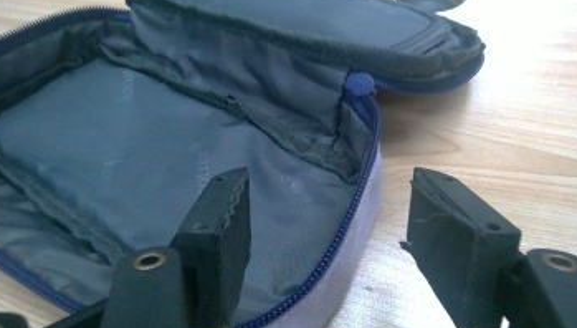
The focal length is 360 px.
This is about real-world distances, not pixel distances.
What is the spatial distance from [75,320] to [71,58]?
212 millimetres

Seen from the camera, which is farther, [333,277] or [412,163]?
[412,163]

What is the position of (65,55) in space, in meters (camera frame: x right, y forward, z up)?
(-0.135, 0.222, 0.065)

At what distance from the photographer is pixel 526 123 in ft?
0.585

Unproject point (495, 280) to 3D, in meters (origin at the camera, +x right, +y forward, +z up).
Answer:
(0.041, 0.069, -0.023)

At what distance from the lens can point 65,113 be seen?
20.3 centimetres

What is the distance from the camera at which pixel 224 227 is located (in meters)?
0.074

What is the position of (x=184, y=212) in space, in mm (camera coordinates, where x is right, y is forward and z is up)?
(-47, 163, -22)

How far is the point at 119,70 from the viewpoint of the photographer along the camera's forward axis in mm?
221

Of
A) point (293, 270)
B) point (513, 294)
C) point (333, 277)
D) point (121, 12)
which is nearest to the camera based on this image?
point (513, 294)

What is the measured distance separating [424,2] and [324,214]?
0.590 feet

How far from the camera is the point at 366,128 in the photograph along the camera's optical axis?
0.149 m

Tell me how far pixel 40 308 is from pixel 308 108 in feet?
0.484

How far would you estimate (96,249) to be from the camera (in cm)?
15.2

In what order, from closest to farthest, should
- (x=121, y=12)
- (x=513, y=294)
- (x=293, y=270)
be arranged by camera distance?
(x=513, y=294), (x=293, y=270), (x=121, y=12)

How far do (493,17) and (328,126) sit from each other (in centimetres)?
14.7

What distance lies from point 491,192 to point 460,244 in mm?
103

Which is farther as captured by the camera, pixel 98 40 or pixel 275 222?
pixel 98 40

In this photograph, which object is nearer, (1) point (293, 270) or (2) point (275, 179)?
(1) point (293, 270)

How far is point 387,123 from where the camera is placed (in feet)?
0.620

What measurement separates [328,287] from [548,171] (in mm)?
127

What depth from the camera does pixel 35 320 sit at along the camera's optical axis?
0.495 ft

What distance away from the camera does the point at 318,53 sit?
16.3 cm
